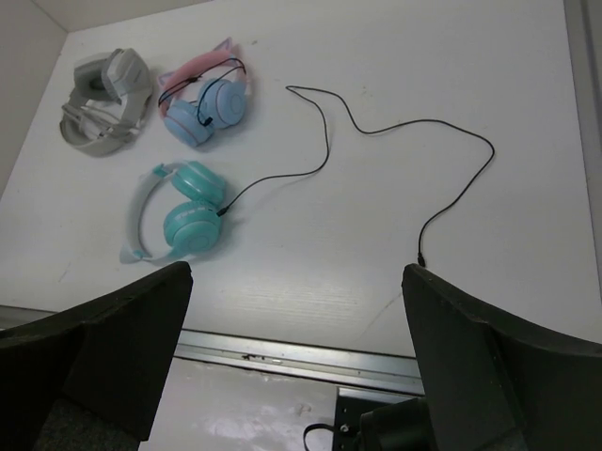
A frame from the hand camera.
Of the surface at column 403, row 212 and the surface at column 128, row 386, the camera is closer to the surface at column 128, row 386.
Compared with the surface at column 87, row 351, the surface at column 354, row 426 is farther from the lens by 0.361 m.
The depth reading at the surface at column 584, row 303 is 0.416 m.
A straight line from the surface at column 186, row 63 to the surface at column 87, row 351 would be 0.753 m long.
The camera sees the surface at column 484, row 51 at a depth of 0.562 m.
